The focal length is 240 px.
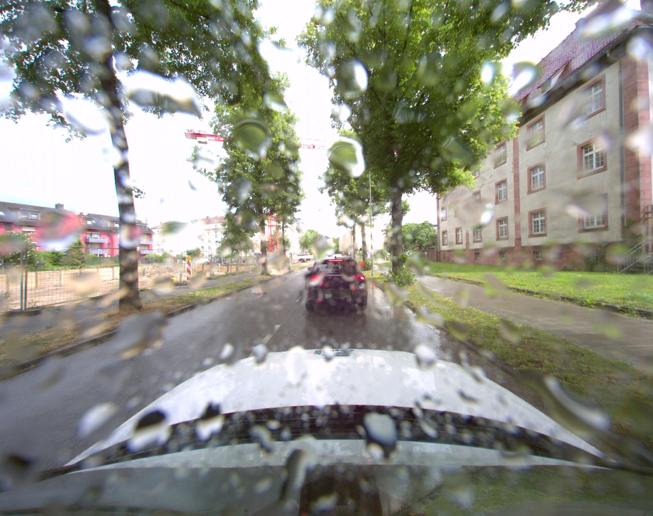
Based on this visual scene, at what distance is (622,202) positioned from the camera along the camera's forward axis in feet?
41.9

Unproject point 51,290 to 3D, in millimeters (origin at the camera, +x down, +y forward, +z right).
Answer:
(4355, 31931, -36547)

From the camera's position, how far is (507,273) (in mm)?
12746

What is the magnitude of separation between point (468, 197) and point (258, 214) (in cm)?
2290

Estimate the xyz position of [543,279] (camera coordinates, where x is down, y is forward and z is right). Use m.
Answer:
(0.92, 9.75, 8.45)

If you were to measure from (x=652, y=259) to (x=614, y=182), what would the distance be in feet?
14.5

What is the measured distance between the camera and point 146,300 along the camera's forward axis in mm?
6610

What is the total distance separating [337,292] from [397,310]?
5896 mm

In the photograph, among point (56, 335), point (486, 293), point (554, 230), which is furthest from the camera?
point (554, 230)

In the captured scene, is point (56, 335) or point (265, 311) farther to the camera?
point (265, 311)

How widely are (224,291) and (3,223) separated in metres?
65.0

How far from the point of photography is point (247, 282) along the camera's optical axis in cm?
1480

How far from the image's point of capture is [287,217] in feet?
81.9

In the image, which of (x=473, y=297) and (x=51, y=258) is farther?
(x=51, y=258)

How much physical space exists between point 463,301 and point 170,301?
948cm

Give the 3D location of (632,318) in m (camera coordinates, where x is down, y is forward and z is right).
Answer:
(1.24, 4.95, 6.10)

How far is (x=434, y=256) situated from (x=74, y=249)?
60.6 m

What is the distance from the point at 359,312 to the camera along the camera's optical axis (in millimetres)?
6399

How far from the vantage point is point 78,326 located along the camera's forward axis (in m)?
5.48

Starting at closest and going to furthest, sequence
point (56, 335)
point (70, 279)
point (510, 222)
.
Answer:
point (56, 335) < point (510, 222) < point (70, 279)

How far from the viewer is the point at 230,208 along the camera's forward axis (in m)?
19.1

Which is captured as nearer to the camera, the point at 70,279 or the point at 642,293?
the point at 642,293

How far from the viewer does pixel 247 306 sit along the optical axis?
802 cm
